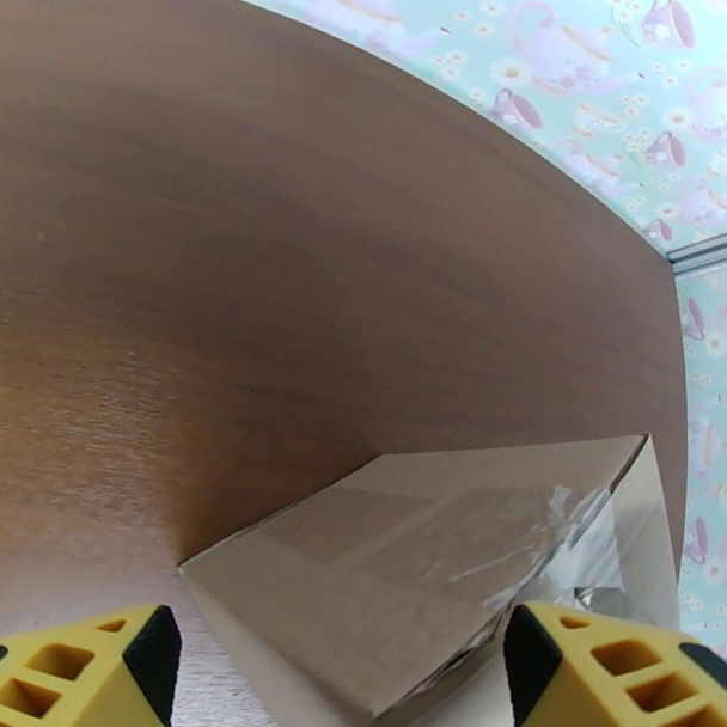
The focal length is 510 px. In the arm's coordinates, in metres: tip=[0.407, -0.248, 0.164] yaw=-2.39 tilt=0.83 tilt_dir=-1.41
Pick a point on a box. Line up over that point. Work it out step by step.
Box: pixel (506, 536)
Spot straight below the gripper: (179, 528)
Gap right in the image ≈ 0.057 m
Gap up in the image ≈ 0.010 m
Image right, in the arm's axes = (cos(yaw), sin(yaw)) = (cos(-2.39), sin(-2.39)) = (-0.731, -0.683)
Image up, in the arm's axes = (-sin(yaw), cos(yaw)) = (0.683, -0.731)
Move = gap right · image right + gap up · image up = 0.057 · (-0.731, -0.683) + 0.010 · (0.683, -0.731) = (-0.035, -0.046) m
Goal = tip + move = (0.407, -0.248) + (-0.035, -0.046) = (0.372, -0.294) m
Length of the move = √((-0.035)² + (-0.046)²) = 0.058 m
Lined up to begin with (within 0.02 m)? 0.058 ≥ 0.02, so no
